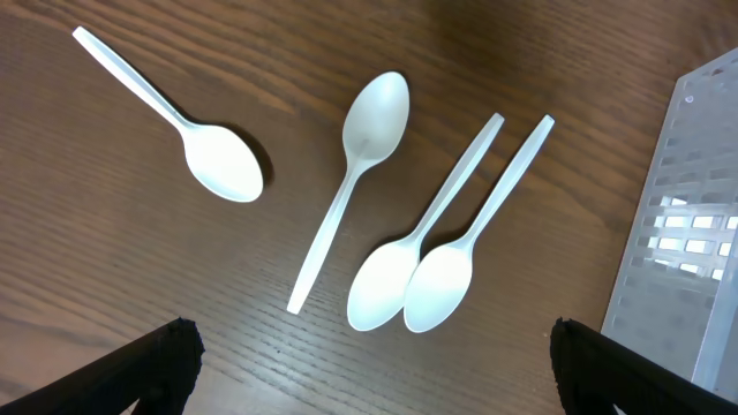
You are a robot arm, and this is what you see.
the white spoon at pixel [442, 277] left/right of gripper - right
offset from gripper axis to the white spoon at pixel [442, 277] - 4.6 cm right, 7.3 cm down
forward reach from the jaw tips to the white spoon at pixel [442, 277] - 12.5 cm
